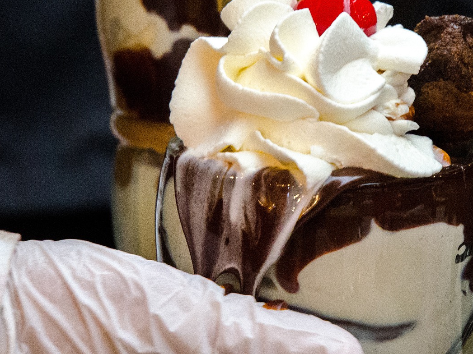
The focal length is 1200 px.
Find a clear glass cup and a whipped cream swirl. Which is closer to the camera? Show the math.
Clear glass cup: at (157, 51), depth ≈ 40.2 cm
Whipped cream swirl: at (302, 92), depth ≈ 31.4 cm
Compare the depths: 31.4 < 40.2
Answer: whipped cream swirl
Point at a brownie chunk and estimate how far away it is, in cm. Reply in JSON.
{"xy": [462, 84], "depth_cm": 32.0}
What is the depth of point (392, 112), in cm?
31.9
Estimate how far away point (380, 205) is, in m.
0.301
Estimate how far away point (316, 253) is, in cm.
30.3
